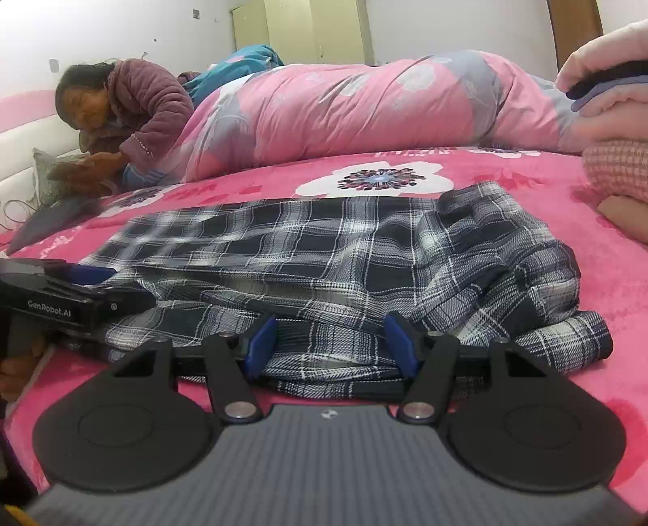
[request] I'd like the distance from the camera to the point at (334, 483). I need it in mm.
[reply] roughly 38mm
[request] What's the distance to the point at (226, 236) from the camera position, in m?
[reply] roughly 0.303m
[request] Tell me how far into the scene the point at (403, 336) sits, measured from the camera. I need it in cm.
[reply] roughly 10.2cm
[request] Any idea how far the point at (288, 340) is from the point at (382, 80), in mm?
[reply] roughly 672mm
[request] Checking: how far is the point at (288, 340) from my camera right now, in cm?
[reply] roughly 15.2cm
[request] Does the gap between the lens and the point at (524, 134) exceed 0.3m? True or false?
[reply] true
